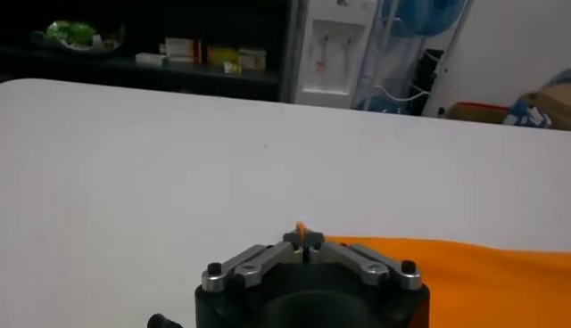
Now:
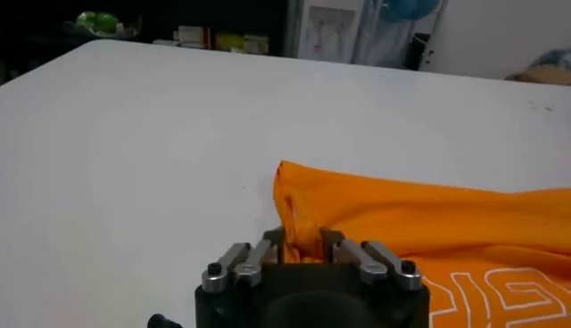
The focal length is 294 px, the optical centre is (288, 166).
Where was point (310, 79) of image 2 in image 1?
[334, 149]
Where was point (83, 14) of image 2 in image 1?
[54, 24]
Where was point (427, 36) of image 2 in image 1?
[441, 53]
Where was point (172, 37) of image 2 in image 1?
[158, 51]
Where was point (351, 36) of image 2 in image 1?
[358, 53]
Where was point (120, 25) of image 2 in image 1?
[98, 37]
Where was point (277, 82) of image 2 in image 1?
[286, 158]
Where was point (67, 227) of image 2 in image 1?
out of view
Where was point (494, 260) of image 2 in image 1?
out of view
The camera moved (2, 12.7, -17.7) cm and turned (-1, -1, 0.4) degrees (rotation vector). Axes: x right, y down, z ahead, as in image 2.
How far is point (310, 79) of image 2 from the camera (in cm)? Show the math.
In image 1: (334, 149)
Lens distortion: small
Without the rotation = (334, 149) rotated by (1, 1, -0.4) degrees = (339, 143)
Shift in y = 143 - 79 = 64 px
Pixels from centre = 143 - 166 = -23 px
Depth = (focal length × move down - pixels from centre × move ahead) / shift = (294 × 12.7 - (-23) × (-17.7)) / 64 = (3733.8 - 407.1) / 64 = 3326.7 / 64 = 52.0 cm
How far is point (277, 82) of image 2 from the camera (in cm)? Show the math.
In image 1: (286, 158)
Lens distortion: small
Without the rotation = (286, 158) rotated by (1, 1, -0.4) degrees = (291, 153)
Shift in y = 153 - 82 = 71 px
Pixels from centre = 153 - 166 = -13 px
Depth = (focal length × move down - pixels from centre × move ahead) / shift = (294 × 12.7 - (-13) × (-17.7)) / 71 = (3733.8 - 230.1) / 71 = 3503.7 / 71 = 49.3 cm
